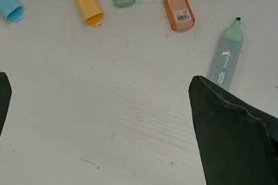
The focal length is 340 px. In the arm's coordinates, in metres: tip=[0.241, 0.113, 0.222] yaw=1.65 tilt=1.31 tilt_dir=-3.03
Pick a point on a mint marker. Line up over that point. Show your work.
Mint marker: at (227, 55)
Going straight down, the gripper lands at: (128, 147)
Error right in the picture ≈ 0.104 m
Error up in the picture ≈ 0.090 m
Picture right, in the arm's axes = (cos(yaw), sin(yaw)) = (cos(1.65), sin(1.65)) = (-0.079, 0.997)
Picture up, in the arm's axes = (-sin(yaw), cos(yaw)) = (-0.997, -0.079)
Move = error right * picture right + error up * picture up = 0.104 * (-0.079, 0.997) + 0.090 * (-0.997, -0.079) = (-0.098, 0.097) m
Target = tip + move = (0.241, 0.113) + (-0.098, 0.097) = (0.143, 0.210) m
Distance to move = sqrt((-0.098)^2 + 0.097^2) = 0.138 m
Lined up to begin with (within 0.02 m)? 0.138 >= 0.02, so no
